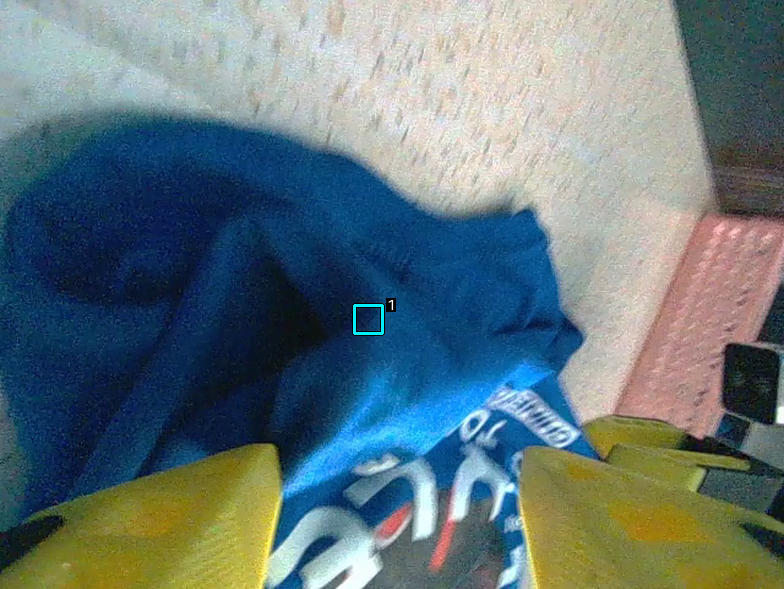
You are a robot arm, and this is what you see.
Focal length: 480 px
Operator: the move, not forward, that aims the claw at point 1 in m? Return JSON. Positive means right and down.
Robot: {"right_m": -0.006, "down_m": -0.022}
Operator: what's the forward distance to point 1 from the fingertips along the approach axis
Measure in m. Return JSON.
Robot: {"estimate_m": 0.020}
